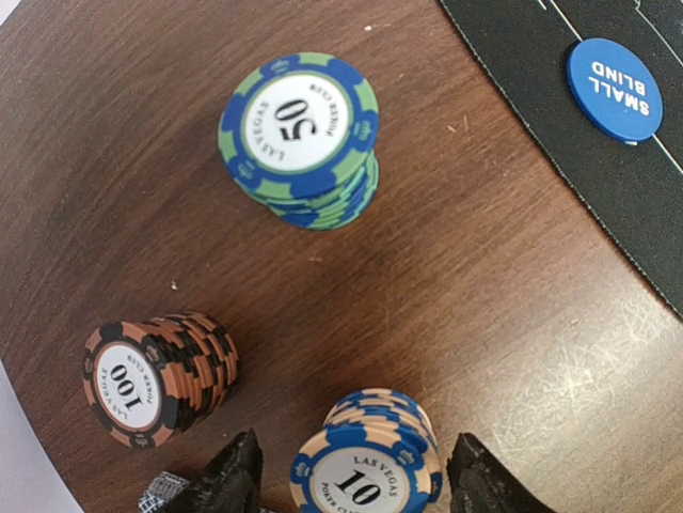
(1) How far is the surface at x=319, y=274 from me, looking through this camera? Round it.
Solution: roughly 12 centimetres
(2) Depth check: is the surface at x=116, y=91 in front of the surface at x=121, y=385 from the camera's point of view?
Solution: no
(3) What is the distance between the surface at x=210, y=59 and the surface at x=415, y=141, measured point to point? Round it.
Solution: roughly 10 centimetres
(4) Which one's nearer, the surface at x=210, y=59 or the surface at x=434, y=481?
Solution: the surface at x=434, y=481
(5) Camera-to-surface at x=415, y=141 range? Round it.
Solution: roughly 12 centimetres
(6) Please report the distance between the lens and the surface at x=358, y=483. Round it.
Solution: roughly 9 centimetres
